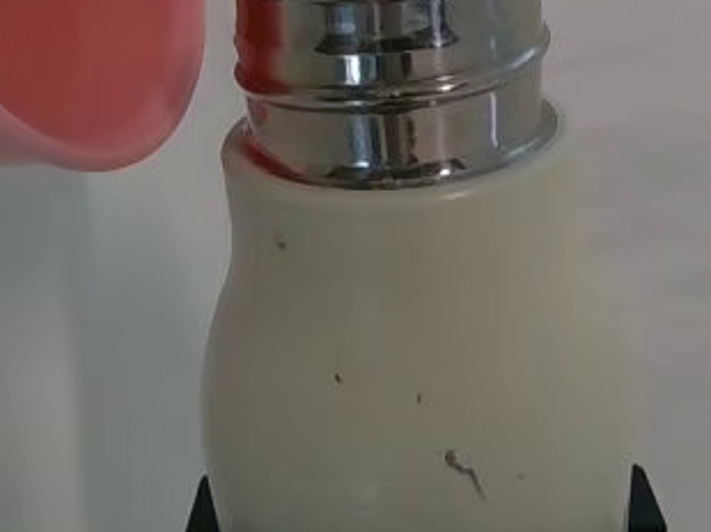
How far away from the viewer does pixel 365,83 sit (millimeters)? approximately 109 mm
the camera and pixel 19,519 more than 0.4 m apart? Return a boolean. false
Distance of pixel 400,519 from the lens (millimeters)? approximately 125 mm
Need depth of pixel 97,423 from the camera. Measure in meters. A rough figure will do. approximately 0.24 m
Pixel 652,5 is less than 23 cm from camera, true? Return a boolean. false
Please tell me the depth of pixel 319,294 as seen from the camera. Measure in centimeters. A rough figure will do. approximately 12 cm
